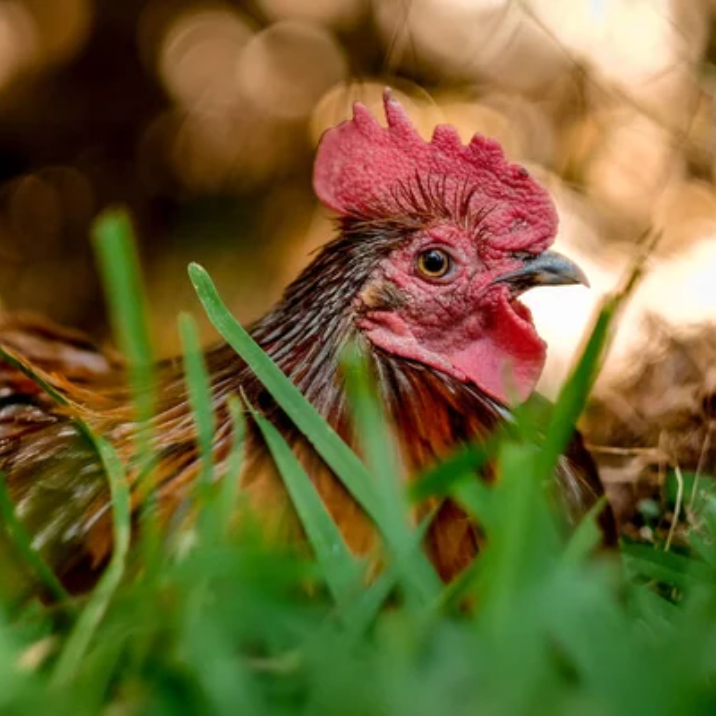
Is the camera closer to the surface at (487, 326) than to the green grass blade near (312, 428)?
No.
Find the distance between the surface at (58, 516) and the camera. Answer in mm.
468
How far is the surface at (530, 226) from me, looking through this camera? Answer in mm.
540
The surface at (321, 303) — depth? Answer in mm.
526
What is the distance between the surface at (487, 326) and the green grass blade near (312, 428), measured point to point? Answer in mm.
128
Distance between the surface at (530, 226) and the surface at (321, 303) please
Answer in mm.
71
